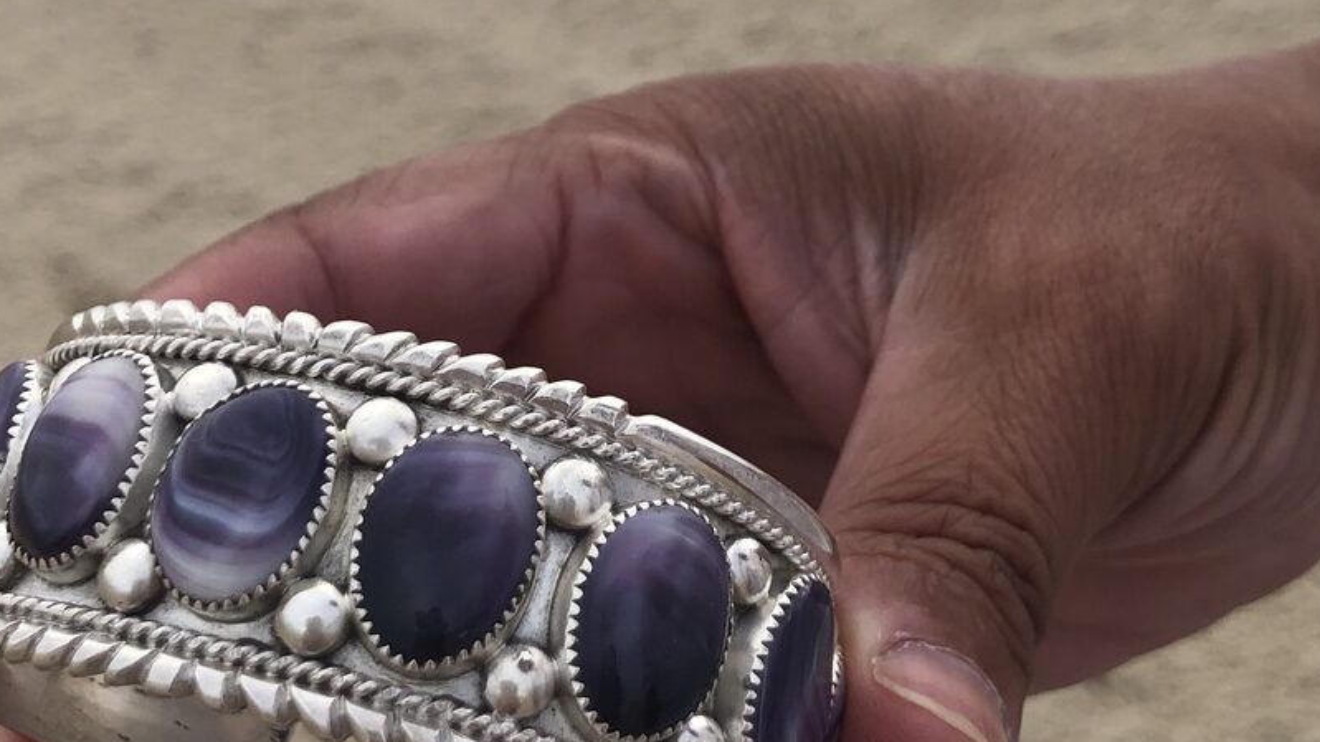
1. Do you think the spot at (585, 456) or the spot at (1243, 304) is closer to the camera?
the spot at (585, 456)
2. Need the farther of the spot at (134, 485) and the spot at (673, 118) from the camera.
the spot at (673, 118)
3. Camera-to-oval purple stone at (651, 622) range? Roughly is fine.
about 20 cm
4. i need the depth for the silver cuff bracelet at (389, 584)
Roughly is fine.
about 21 cm
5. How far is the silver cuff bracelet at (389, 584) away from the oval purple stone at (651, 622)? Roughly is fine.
about 2 cm
